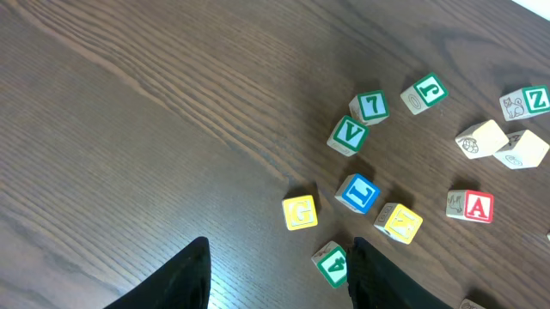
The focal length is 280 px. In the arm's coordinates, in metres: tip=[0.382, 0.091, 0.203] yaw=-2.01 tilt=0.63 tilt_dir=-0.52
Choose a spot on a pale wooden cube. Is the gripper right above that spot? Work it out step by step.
Pale wooden cube: pixel (522, 154)
Where the gripper would land: (264, 219)
Gap right in the image: about 0.269 m
Gap up in the image: about 0.071 m
Image right, in the arm's axes = (cos(yaw), sin(yaw)) = (cos(-2.01), sin(-2.01)) = (-0.425, -0.905)
Image up, in the arm's axes = (-sin(yaw), cos(yaw)) = (0.905, -0.425)
Move = gap right * image right + gap up * image up = 0.269 * (-0.425, -0.905) + 0.071 * (0.905, -0.425) = (-0.050, -0.274) m
New position = tip + move = (0.382, 0.091) + (-0.050, -0.274) = (0.332, -0.183) m
Distance to move = sqrt((-0.050)^2 + (-0.274)^2) = 0.279 m
Lined up (within 0.02 m)? 0.279 >= 0.02, so no
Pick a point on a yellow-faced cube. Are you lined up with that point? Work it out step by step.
Yellow-faced cube: pixel (298, 206)
Where the gripper would land: (264, 219)
Gap right in the image: about 0.033 m
Gap up in the image: about 0.014 m
Image right, in the arm's axes = (cos(yaw), sin(yaw)) = (cos(-2.01), sin(-2.01)) = (-0.425, -0.905)
Image up, in the arm's axes = (-sin(yaw), cos(yaw)) = (0.905, -0.425)
Move = gap right * image right + gap up * image up = 0.033 * (-0.425, -0.905) + 0.014 * (0.905, -0.425) = (-0.001, -0.036) m
New position = tip + move = (0.382, 0.091) + (-0.001, -0.036) = (0.381, 0.055) m
Distance to move = sqrt((-0.001)^2 + (-0.036)^2) = 0.036 m
Lined up (within 0.02 m)? 0.036 >= 0.02, so no
